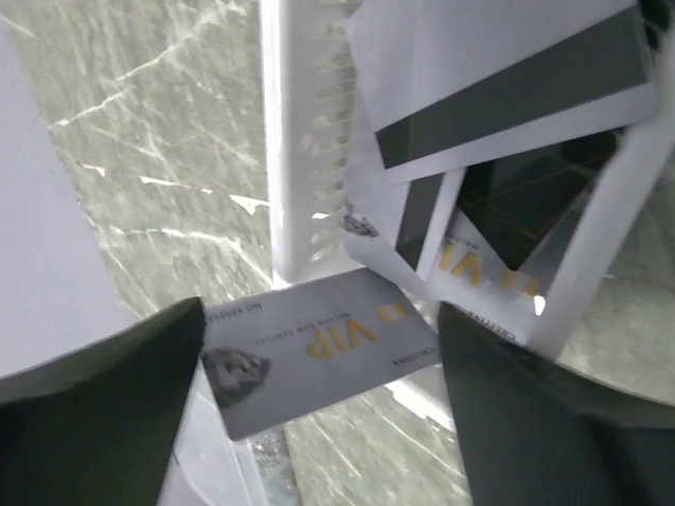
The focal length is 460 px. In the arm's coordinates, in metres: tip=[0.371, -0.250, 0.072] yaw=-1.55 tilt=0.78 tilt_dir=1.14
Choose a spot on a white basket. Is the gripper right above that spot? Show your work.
White basket: pixel (307, 62)
Where the gripper would land: (389, 262)
Offset right in the picture ≈ -0.025 m
Offset up in the picture ≈ 0.070 m
Picture right, in the arm's axes = (cos(yaw), sin(yaw)) = (cos(-1.55), sin(-1.55)) = (0.021, -1.000)
Picture up, in the arm's axes = (-sin(yaw), cos(yaw)) = (1.000, 0.021)
Move = offset right * picture right + offset up * picture up = -0.025 * (0.021, -1.000) + 0.070 * (1.000, 0.021) = (0.069, 0.026) m
Goal = tip + move = (0.371, -0.250) + (0.069, 0.026) = (0.440, -0.224) m
Distance to move = sqrt(0.069^2 + 0.026^2) = 0.074 m
Lined up (within 0.02 m)? 0.074 >= 0.02, so no
